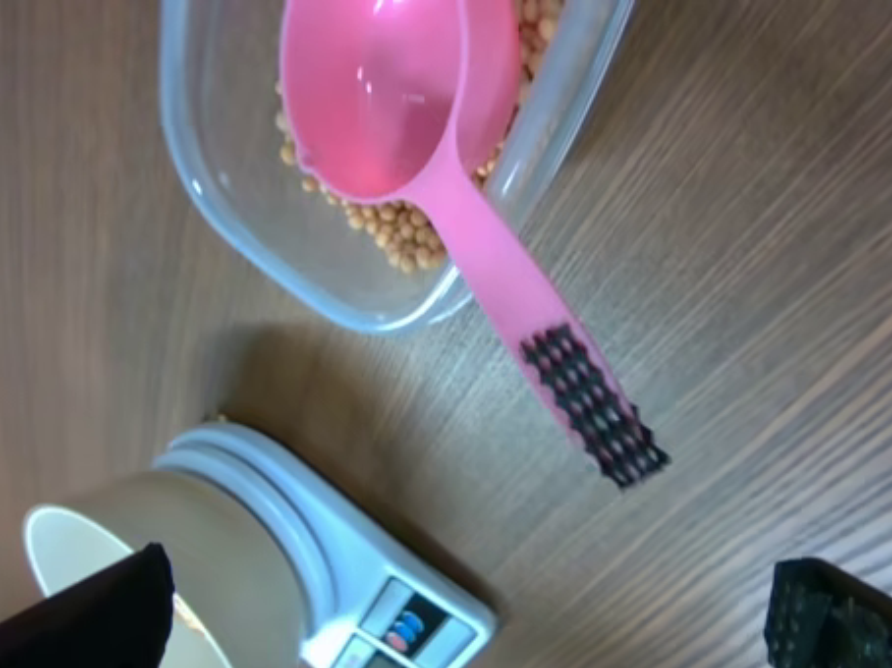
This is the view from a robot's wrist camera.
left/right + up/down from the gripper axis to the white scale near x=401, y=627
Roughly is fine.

Left: 2 inches / down: 9 inches.

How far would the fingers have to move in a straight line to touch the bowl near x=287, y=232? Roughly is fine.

Approximately 6 inches.

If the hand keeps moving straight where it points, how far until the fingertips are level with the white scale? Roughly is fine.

Approximately 7 inches.

